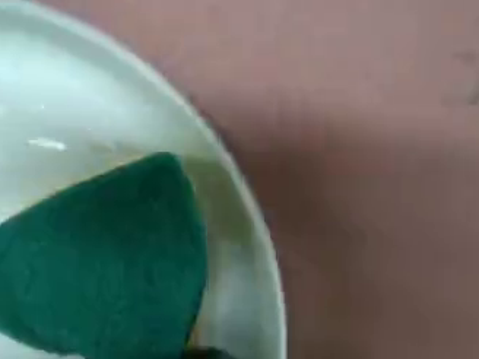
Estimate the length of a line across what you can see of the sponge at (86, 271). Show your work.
Actual size: about 5.1 cm
Edge pixels: (45, 350), (146, 158)
Size in pixels = sqrt((146 - 45)^2 + (350 - 158)^2) = 217 px
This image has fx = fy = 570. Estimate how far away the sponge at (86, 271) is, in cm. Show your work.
Distance = focal length * actual size / size in pixels = 570 * 5.1 / 217 = 13.4 cm
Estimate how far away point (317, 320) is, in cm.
16.3
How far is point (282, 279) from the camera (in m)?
0.162
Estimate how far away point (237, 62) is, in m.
0.151
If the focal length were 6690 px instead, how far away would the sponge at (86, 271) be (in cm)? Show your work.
Distance = focal length * actual size / size in pixels = 6690 * 5.1 / 217 = 157.2 cm
